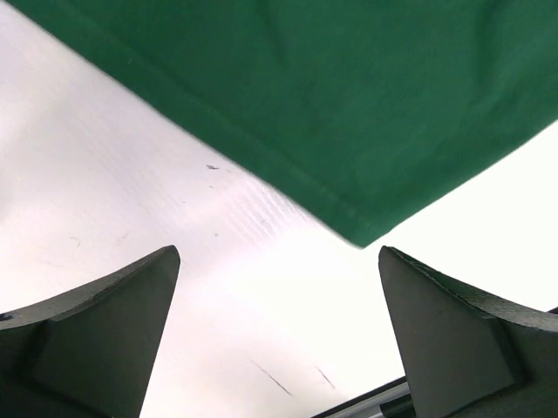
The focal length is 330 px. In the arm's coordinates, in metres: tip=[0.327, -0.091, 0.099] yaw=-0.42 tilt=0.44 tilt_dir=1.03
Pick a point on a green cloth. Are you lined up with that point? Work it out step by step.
Green cloth: pixel (367, 106)
Where the gripper would land: (270, 187)
Error right in the image: about 0.059 m
Error up in the image: about 0.052 m
Image right, in the arm's axes = (cos(yaw), sin(yaw)) = (cos(-0.42), sin(-0.42)) = (0.913, -0.408)
Image up, in the arm's axes = (-sin(yaw), cos(yaw)) = (0.408, 0.913)
Move = error right * image right + error up * image up = 0.059 * (0.913, -0.408) + 0.052 * (0.408, 0.913) = (0.075, 0.023) m
New position = tip + move = (0.327, -0.091) + (0.075, 0.023) = (0.402, -0.068) m
Distance to move = sqrt(0.075^2 + 0.023^2) = 0.078 m
Lined up (within 0.02 m)? 0.078 >= 0.02, so no
